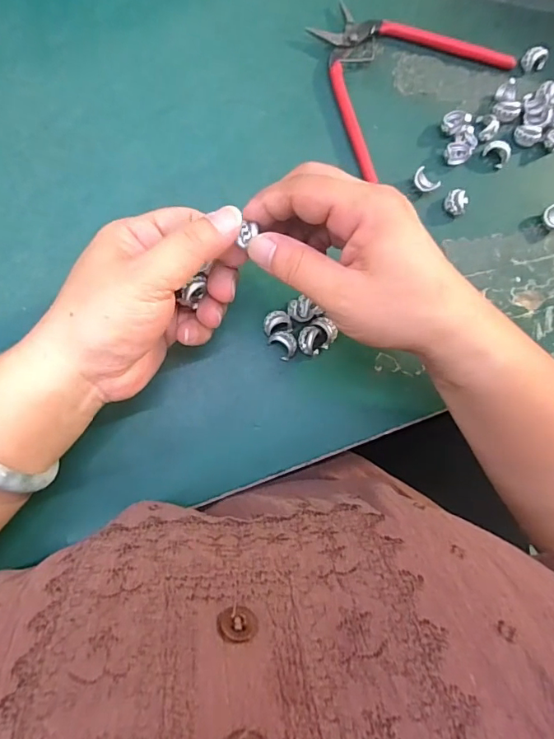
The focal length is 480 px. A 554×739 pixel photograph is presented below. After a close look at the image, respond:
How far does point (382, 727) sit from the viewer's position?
14.8 cm

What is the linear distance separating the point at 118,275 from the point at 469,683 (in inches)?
7.68

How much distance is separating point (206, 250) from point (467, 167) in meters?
0.22

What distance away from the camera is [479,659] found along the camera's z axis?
161mm

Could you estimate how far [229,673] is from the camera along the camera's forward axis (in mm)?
159

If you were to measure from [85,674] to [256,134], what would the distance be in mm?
309

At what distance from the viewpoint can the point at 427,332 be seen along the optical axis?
0.699ft

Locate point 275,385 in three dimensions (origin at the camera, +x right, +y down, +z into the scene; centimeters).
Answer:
(-0.1, 0.9, 29.8)

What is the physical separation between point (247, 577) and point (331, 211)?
0.16 metres

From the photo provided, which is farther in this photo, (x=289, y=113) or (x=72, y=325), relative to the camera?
(x=289, y=113)

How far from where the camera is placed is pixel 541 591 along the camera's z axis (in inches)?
7.57

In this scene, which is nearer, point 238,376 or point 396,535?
point 396,535

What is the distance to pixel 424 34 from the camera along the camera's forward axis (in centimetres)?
33.5

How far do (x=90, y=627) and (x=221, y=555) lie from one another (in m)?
0.05

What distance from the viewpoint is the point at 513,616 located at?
0.570 feet

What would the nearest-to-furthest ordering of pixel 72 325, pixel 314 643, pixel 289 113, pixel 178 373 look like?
pixel 314 643 → pixel 72 325 → pixel 178 373 → pixel 289 113

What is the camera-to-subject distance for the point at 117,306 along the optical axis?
20.0 centimetres

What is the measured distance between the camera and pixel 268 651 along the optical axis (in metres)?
0.17

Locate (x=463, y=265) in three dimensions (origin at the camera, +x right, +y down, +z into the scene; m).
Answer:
(0.125, -0.071, 0.324)

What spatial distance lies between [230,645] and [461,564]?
93mm

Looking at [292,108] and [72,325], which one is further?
[292,108]

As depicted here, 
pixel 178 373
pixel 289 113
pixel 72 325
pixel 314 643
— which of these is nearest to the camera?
pixel 314 643

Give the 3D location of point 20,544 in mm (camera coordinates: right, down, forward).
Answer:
(-138, 93, 256)
